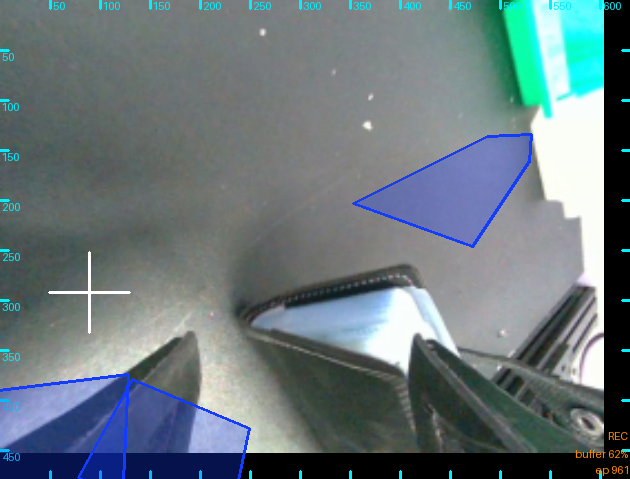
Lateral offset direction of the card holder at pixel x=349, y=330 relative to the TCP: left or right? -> right
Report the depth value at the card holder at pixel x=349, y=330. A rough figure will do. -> 0.12 m
